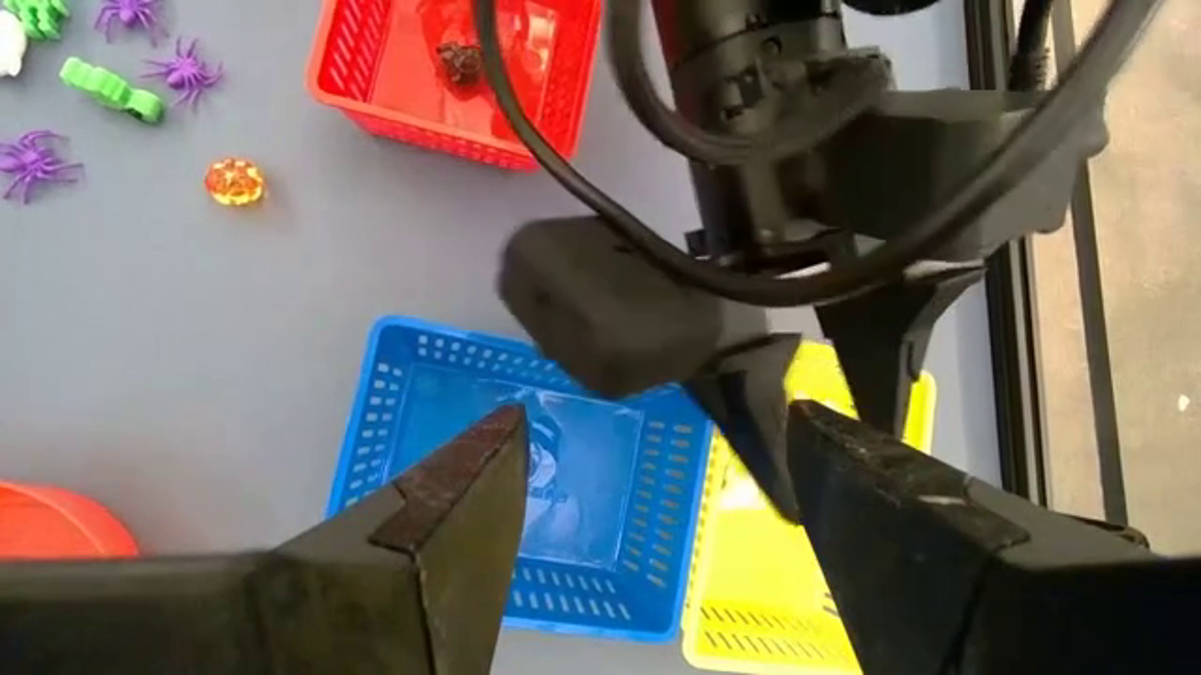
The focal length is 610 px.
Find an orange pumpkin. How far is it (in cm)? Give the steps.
Location: (233, 182)
Opposite edges: (235, 158), (235, 205)
Span in the image = 205 − 158 = 47 px
True span ≈ 2.2 cm
Distance from the camera = focal length × true span ÷ span in the image = 610 × 2.2 ÷ 47 = 28.6 cm
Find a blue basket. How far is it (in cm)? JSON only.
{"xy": [545, 467], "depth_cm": 30.8}
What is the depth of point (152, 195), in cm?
27.6
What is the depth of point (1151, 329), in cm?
155.0
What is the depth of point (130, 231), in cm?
27.2
